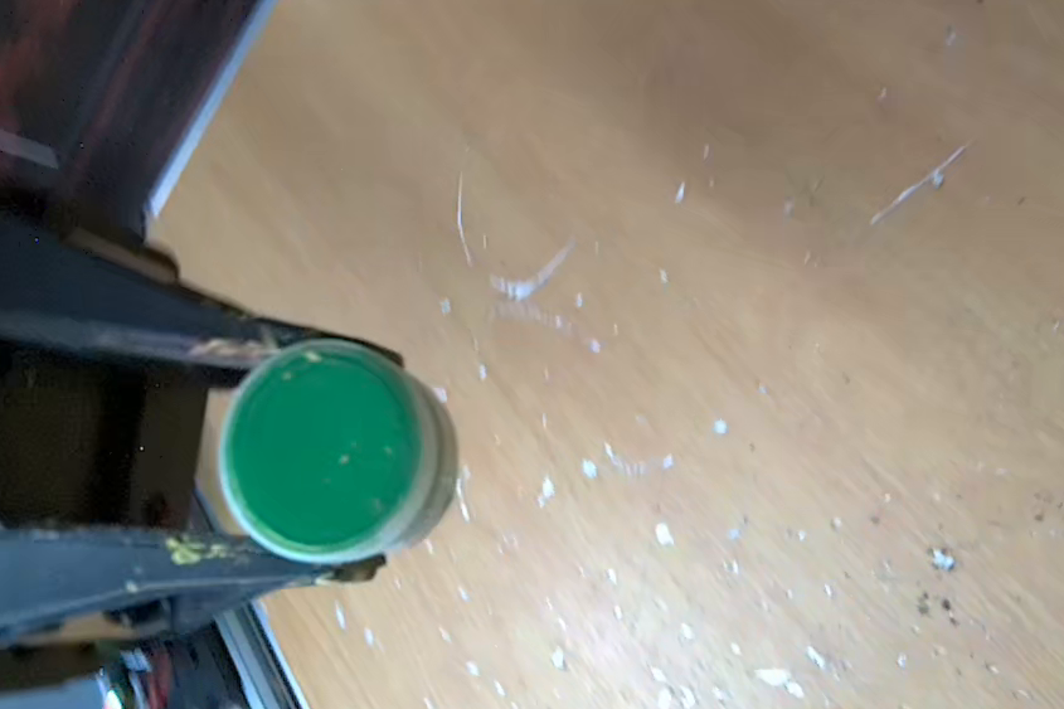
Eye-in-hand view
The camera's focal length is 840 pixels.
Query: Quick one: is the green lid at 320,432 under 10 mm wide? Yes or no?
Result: no
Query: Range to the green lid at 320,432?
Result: Estimated at 127 mm.
